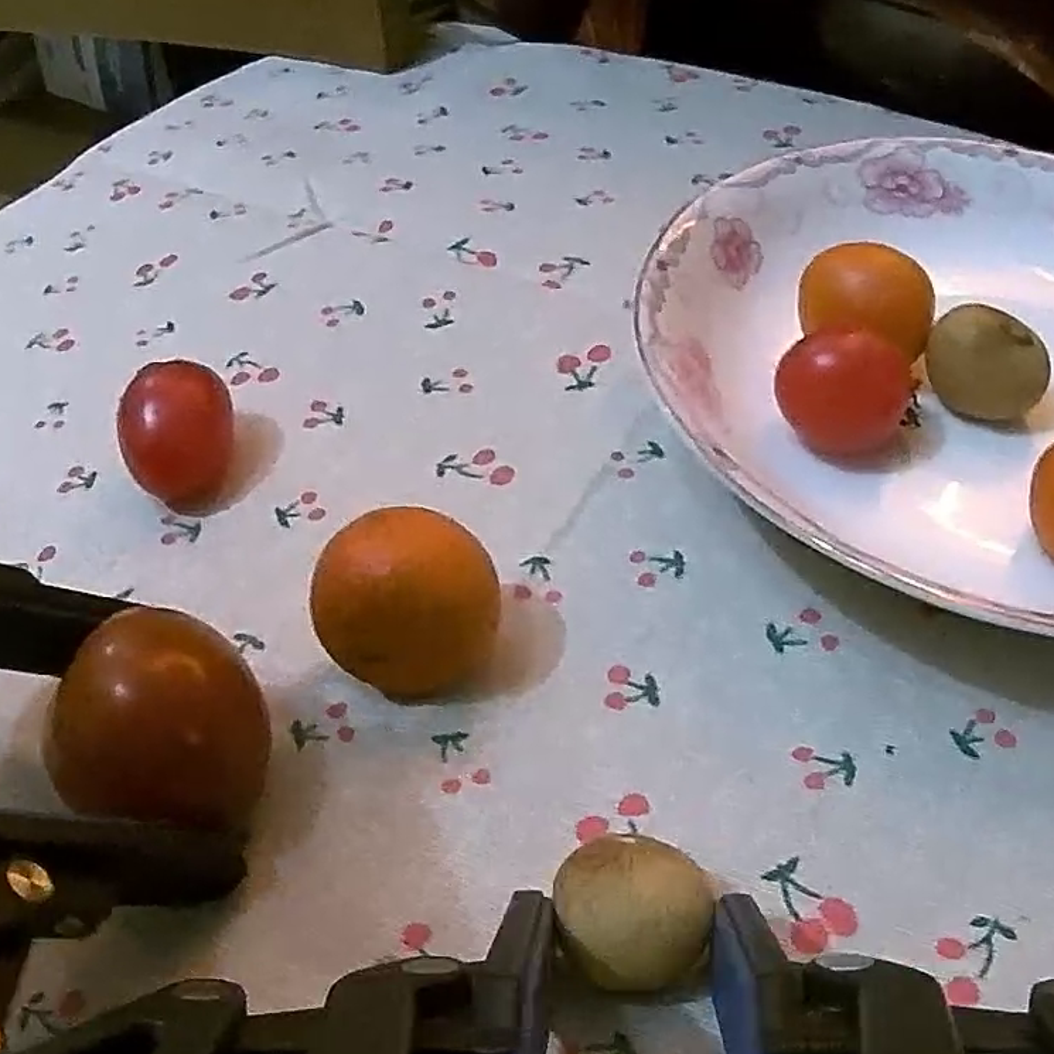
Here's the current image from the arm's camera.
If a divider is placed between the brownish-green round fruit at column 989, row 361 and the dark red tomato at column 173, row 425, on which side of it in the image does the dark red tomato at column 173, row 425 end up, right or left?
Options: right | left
left
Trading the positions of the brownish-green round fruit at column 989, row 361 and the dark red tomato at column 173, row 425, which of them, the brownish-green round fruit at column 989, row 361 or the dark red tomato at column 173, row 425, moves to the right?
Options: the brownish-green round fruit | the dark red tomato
the dark red tomato
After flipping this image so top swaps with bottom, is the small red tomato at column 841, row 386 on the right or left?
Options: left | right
right
